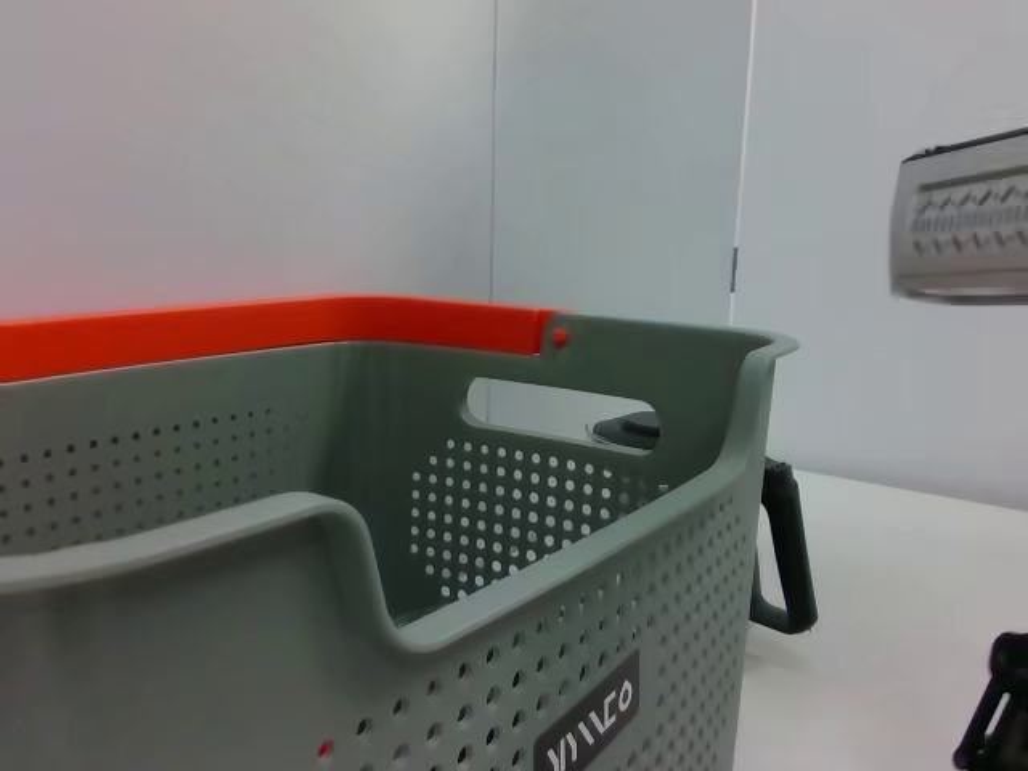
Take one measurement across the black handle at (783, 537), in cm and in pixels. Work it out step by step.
True size ~ 9.3 cm
Edge pixels: (783, 463), (783, 632)
Size in pixels = 632 - 463 = 169 px
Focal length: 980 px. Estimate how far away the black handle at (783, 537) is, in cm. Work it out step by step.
Distance = focal length * true size / size in pixels = 980 * 9.3 / 169 = 53.9 cm
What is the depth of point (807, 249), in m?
0.91
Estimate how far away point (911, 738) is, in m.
0.47
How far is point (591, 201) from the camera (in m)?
0.73
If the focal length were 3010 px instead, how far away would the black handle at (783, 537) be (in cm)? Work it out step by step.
Distance = focal length * true size / size in pixels = 3010 * 9.3 / 169 = 165.6 cm
